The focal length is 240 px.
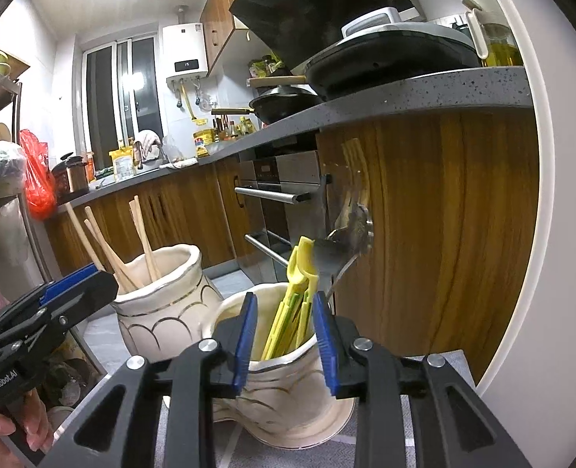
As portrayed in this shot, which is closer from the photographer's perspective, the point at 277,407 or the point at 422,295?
the point at 277,407

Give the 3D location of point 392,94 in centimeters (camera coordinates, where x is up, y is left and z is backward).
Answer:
(18.6, -14.0, -26.1)

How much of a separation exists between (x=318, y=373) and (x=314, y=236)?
1.666 ft

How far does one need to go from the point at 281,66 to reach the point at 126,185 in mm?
1171

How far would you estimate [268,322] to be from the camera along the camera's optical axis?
0.553 feet

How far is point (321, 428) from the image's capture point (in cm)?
13.7

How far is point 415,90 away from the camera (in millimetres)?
229

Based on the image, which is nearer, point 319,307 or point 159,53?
point 319,307

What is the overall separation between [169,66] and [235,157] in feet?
4.071

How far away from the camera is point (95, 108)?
1366mm

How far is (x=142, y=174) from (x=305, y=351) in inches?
56.10

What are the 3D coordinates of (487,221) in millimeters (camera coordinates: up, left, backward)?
(17, -245, -221)

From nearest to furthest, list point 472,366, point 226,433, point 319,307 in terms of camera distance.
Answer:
point 319,307 → point 226,433 → point 472,366

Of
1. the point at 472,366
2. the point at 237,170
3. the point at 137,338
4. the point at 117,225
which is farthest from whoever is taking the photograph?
the point at 117,225

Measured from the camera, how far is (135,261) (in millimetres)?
176

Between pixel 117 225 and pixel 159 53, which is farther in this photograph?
pixel 159 53

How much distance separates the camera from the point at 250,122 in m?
1.694

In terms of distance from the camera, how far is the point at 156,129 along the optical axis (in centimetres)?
169.6

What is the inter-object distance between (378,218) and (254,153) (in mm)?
611

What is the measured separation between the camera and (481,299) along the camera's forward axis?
24.5 cm

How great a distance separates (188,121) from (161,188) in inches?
30.80

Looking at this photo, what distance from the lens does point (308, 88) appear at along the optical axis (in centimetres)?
101.3

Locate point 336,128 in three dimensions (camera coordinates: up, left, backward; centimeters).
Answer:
(19.9, -9.1, -42.0)
